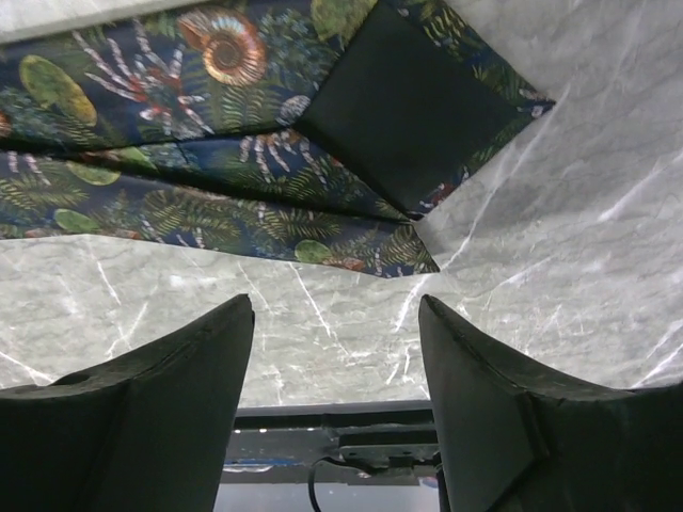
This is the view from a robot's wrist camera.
Q1. What's the straight distance from pixel (50, 76) over to pixel (391, 271), in meters?
A1. 0.129 meters or so.

Q2. Pick the farther one: pixel (50, 76) or pixel (503, 186).
A2. I think pixel (503, 186).

Q3. What's the depth of pixel (220, 388) in this frame, in meters?
A3. Somewhere near 0.113 meters.

Q4. How far does pixel (211, 415) sit from pixel (365, 138), in meters?
A4. roughly 0.090 meters

Q5. how much further is pixel (404, 430) than pixel (211, 415) from the cam
Give it in meters.
A5. 0.190 meters more distance.

Q6. farther from camera: pixel (391, 271) than pixel (365, 138)?
A6. Yes

Q7. Length of the straight line joining pixel (220, 388) and pixel (503, 186), in meters?
A7. Straight line: 0.112 meters.

